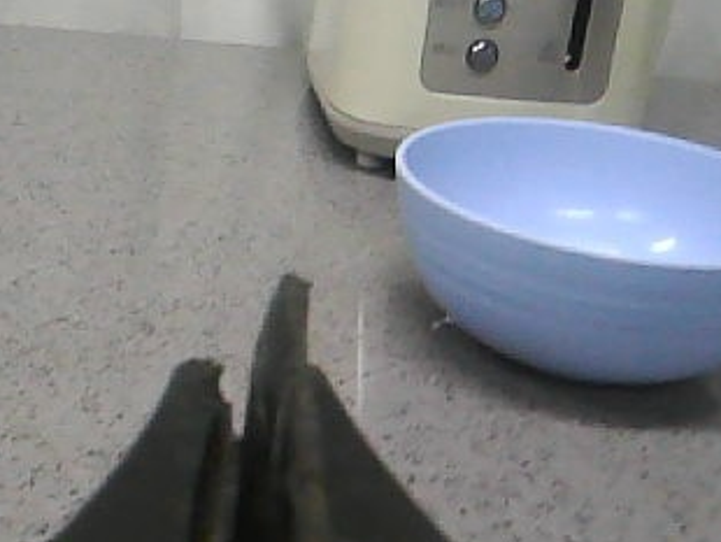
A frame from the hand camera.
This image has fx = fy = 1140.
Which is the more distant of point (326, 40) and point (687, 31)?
point (687, 31)
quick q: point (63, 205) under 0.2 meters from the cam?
no
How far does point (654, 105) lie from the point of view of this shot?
0.720 meters
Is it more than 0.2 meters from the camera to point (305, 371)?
no
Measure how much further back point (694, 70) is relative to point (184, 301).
0.406 meters
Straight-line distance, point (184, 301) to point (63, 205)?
0.098 meters
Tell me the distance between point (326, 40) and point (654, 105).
0.254 meters
